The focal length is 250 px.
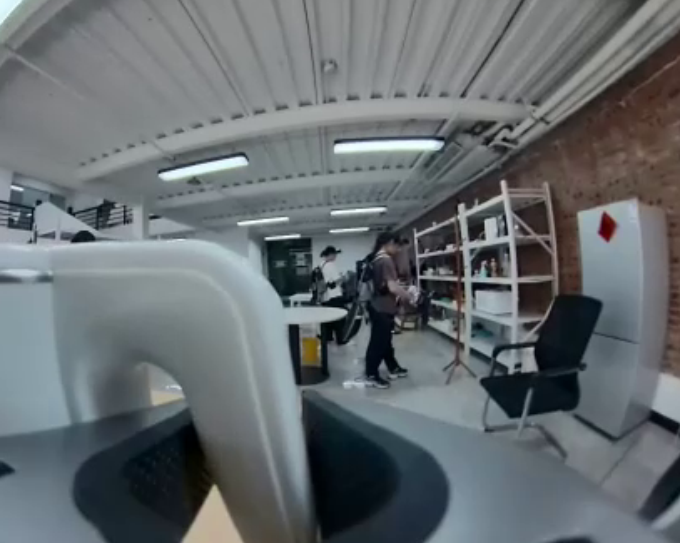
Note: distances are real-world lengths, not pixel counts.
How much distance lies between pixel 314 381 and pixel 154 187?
3950 millimetres

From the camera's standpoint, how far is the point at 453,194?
4.63 metres

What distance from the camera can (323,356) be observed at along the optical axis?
2838 mm

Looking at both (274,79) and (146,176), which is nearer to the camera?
(274,79)

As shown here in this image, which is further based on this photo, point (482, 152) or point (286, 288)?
point (286, 288)

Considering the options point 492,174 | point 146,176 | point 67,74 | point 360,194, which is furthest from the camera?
point 360,194

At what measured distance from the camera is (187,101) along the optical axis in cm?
179.0

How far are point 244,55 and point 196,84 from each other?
0.53 metres

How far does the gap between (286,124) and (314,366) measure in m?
2.78

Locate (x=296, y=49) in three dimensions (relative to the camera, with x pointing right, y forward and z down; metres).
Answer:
(-0.221, 1.553, -1.701)

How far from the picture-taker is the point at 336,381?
2.66 m

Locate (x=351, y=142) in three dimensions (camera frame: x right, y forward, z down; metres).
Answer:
(0.171, 2.537, -1.338)

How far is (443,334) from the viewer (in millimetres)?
4456

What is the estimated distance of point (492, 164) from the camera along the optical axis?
11.303ft

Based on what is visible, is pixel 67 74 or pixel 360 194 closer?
pixel 67 74

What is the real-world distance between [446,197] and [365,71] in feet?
11.21

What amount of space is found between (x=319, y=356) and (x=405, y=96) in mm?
3168

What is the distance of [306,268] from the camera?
5.12m

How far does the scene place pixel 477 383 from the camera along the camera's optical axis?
8.243ft

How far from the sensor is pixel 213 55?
139.1 centimetres

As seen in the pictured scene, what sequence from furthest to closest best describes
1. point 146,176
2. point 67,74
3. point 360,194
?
1. point 360,194
2. point 146,176
3. point 67,74

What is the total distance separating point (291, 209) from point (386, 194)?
185.7 centimetres

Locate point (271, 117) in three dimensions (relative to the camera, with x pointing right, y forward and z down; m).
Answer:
(-0.623, 2.279, -1.586)
